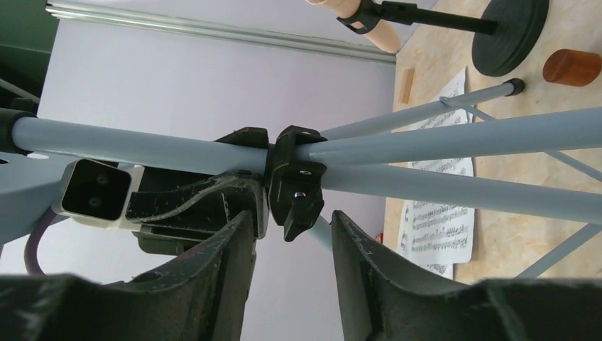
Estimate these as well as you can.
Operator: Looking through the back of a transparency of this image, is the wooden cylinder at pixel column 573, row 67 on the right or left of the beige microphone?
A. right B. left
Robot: B
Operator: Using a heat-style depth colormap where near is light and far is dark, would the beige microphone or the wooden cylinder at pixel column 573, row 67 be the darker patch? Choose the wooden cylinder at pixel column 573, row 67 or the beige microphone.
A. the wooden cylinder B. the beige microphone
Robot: B
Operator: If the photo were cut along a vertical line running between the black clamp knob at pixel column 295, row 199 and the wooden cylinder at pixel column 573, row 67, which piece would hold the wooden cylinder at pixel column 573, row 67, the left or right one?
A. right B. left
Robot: A
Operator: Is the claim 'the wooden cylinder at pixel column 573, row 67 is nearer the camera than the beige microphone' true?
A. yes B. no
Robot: A
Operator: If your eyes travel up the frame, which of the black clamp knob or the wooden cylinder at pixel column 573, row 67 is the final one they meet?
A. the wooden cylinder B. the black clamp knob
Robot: A
